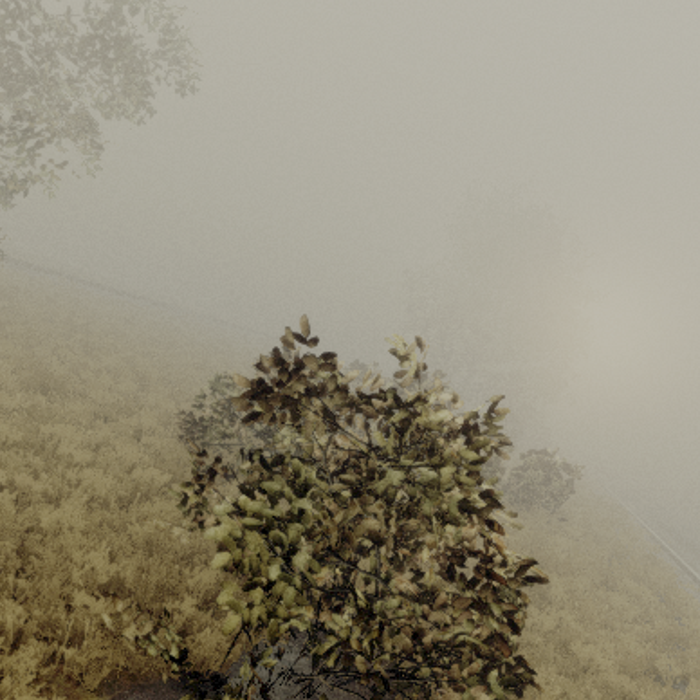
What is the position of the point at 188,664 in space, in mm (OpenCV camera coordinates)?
(-1416, 2770, 4910)

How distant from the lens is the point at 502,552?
4330 mm

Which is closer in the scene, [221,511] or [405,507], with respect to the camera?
[221,511]

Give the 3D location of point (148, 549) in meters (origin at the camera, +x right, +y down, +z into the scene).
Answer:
(-2.62, 2.62, 7.38)

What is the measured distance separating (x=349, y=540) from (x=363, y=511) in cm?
58

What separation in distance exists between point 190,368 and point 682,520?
33.1 metres

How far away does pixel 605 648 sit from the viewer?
9454 mm

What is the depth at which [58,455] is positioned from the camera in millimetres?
9167

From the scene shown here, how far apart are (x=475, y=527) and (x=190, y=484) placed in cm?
279

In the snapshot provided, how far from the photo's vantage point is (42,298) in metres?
25.5

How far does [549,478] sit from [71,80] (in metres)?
19.2

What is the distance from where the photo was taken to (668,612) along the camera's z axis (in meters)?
13.3

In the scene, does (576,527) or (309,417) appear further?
(576,527)

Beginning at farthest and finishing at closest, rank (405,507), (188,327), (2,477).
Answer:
(188,327), (2,477), (405,507)

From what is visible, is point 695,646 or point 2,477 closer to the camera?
point 2,477

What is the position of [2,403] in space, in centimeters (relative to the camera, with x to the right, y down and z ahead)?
(-665, 105, 1094)

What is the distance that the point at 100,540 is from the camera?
7.33 m

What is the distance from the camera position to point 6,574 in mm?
6007

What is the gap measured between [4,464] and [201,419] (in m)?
4.00

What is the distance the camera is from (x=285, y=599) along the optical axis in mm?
3852

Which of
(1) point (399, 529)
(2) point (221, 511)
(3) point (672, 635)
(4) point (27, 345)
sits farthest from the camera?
(4) point (27, 345)
